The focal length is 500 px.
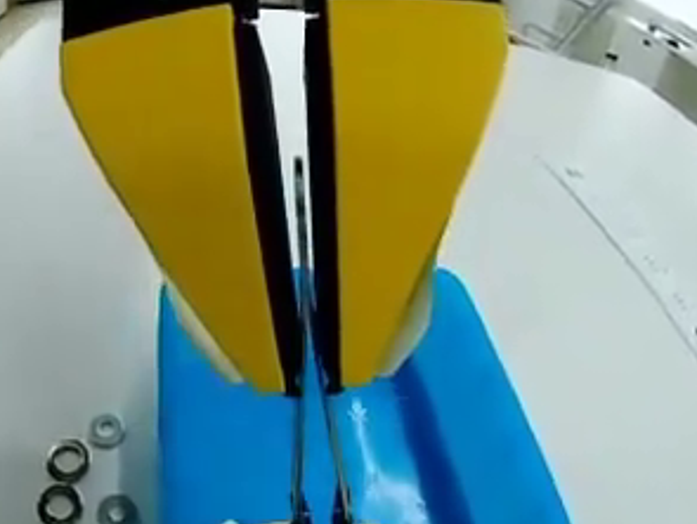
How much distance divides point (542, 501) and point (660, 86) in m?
3.132

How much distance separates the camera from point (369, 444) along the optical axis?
198 mm

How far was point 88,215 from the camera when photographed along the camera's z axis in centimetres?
28.0

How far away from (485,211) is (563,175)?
13.4cm

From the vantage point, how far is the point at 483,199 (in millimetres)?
372

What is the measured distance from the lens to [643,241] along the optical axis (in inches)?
14.99

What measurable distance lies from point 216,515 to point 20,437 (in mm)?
92

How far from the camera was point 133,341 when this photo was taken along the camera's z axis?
218mm

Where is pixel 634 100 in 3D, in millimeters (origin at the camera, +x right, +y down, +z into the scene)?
(523, -305, 777)

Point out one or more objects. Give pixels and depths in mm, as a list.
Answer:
- washers (60, 508): 150 mm
- container (490, 435): 171 mm

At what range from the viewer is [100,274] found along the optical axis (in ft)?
0.805

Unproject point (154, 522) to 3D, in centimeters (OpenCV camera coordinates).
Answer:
(-7.2, 9.6, 15.7)

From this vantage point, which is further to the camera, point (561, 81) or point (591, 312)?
point (561, 81)

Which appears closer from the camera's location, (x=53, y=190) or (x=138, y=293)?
(x=138, y=293)

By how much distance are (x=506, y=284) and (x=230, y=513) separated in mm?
212

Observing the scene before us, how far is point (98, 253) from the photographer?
257mm

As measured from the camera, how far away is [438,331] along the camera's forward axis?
8.33 inches

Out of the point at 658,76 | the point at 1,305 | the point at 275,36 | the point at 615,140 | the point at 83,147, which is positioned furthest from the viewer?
the point at 658,76
